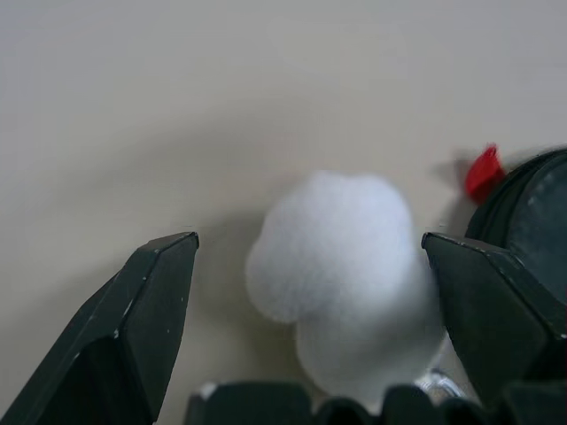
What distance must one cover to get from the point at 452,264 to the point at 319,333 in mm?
37

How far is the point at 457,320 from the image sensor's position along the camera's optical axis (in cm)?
8.0

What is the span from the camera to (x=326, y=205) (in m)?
0.087

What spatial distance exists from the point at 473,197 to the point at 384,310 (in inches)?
3.41

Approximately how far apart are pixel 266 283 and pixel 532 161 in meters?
0.126

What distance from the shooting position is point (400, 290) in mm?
85

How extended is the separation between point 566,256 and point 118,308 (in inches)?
5.63

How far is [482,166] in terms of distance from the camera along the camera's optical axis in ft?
0.471

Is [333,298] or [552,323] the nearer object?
[552,323]

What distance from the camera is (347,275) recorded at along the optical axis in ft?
0.273

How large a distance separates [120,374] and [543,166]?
0.159 m

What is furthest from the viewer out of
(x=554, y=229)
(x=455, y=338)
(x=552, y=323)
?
(x=554, y=229)

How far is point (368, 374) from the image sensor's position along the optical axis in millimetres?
87

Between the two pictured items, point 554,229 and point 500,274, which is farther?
point 554,229

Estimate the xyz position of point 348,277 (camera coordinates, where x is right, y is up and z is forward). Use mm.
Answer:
(15, -15, 83)

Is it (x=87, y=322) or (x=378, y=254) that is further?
(x=378, y=254)

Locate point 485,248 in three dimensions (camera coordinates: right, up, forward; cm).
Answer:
(4.5, -0.8, 7.8)

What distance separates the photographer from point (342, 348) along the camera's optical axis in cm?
8.5

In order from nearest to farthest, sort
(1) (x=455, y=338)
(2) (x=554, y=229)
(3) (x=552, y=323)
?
(3) (x=552, y=323) < (1) (x=455, y=338) < (2) (x=554, y=229)

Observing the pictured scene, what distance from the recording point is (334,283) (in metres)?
0.084

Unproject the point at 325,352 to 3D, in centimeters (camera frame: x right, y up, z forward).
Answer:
(1.0, -3.5, 8.7)

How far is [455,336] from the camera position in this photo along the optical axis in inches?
3.18

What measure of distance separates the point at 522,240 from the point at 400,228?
0.197 ft
